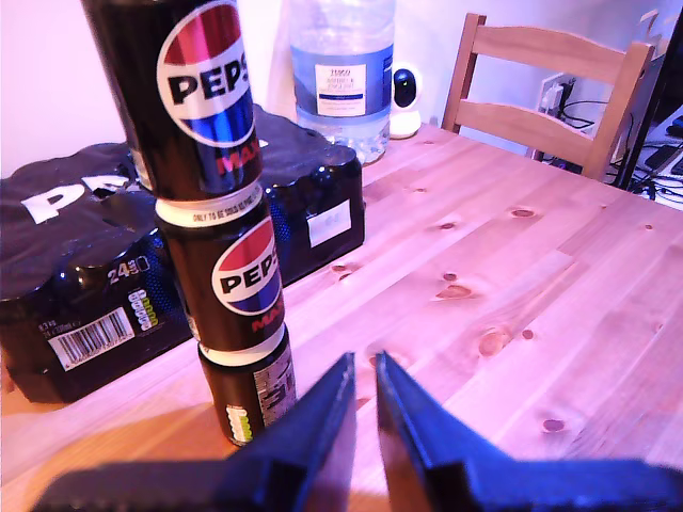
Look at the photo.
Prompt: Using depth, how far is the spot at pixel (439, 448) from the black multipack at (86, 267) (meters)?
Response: 0.39 meters

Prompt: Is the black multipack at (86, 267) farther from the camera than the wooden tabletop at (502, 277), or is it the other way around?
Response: the wooden tabletop

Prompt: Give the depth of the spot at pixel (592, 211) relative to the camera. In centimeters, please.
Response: 66 centimeters

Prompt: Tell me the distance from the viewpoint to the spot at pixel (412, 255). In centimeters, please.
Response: 59 centimeters

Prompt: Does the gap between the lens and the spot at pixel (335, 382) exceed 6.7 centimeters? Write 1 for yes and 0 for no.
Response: 1

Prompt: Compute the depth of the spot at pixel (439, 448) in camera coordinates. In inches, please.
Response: 3 inches

